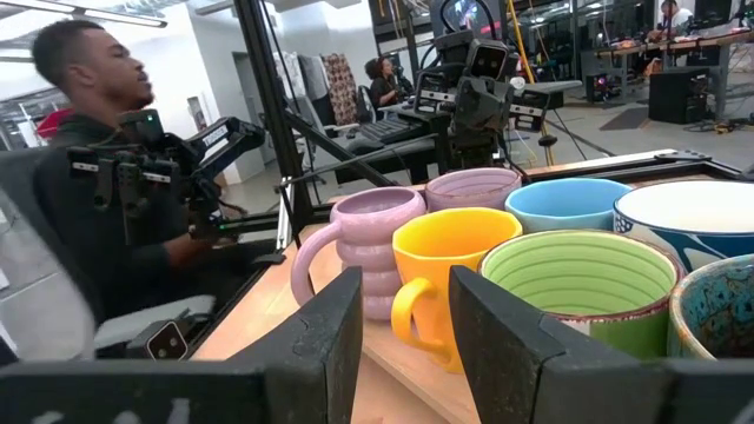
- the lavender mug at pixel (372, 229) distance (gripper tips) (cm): 19.9
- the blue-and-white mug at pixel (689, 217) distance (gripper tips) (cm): 18.3
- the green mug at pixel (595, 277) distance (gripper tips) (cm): 15.2
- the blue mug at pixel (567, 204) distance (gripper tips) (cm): 25.2
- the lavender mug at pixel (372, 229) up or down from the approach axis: down
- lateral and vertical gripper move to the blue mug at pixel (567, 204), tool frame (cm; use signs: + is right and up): 14.8, -4.5
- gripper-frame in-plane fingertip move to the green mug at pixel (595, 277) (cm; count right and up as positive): 11.2, -5.1
